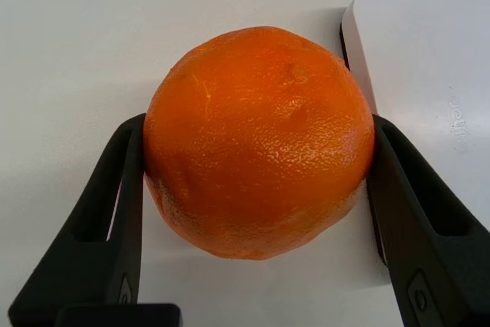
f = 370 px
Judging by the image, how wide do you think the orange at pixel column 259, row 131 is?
6.8 centimeters
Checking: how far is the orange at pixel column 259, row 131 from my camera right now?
8.9 centimeters
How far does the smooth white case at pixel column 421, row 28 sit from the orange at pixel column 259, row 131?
10.8 centimeters
